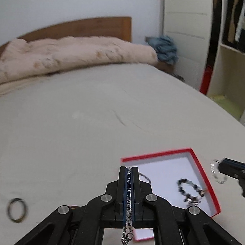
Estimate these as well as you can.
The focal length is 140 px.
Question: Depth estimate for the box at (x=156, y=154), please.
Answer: roughly 34.9 centimeters

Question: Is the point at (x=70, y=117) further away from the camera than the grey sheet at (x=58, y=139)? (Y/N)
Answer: Y

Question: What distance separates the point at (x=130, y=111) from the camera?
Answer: roughly 57.6 centimeters

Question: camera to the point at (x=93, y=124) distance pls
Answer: roughly 51.6 centimeters

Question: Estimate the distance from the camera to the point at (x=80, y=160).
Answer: roughly 38.3 centimeters

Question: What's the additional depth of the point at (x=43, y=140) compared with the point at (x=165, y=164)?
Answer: roughly 9.4 centimeters

